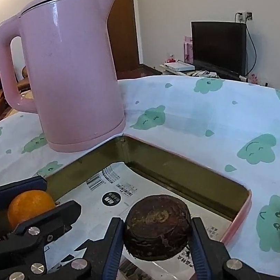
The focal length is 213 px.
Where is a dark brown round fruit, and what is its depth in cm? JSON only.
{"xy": [157, 227], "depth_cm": 10.4}
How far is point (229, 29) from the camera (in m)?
1.362
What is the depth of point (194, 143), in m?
0.287
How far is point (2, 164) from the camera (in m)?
0.281
